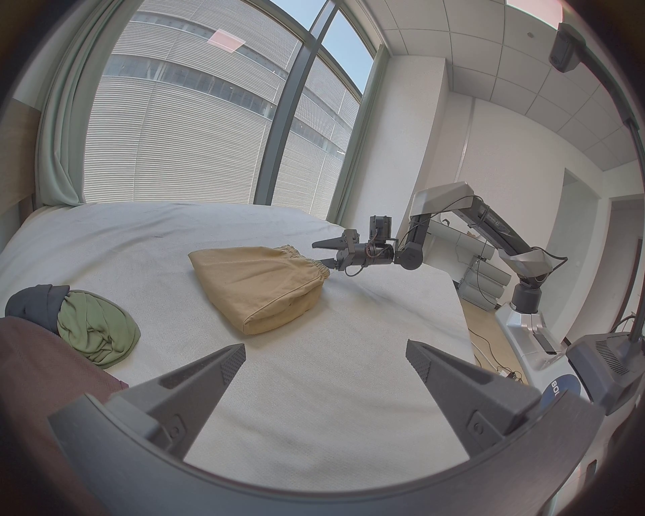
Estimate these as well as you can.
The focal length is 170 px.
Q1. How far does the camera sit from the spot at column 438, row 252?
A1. approx. 2.27 meters

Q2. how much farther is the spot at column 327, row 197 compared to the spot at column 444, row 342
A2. approx. 1.76 meters

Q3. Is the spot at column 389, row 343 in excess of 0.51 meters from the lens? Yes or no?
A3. no

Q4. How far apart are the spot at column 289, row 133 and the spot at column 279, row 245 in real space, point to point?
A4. approx. 1.24 meters

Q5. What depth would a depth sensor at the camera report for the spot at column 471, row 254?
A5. approx. 2.02 meters

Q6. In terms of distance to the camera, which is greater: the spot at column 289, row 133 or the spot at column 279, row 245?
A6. the spot at column 289, row 133

